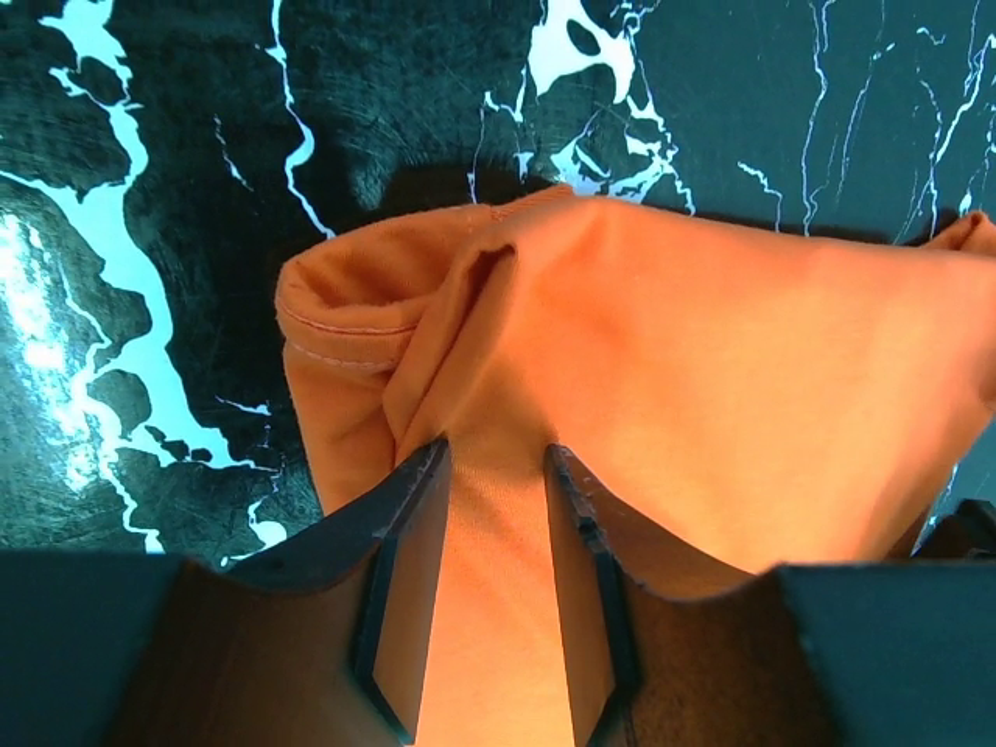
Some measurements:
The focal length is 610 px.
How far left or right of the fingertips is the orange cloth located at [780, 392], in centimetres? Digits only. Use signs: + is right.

+8.4

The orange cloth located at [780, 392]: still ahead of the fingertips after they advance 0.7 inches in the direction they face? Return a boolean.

true

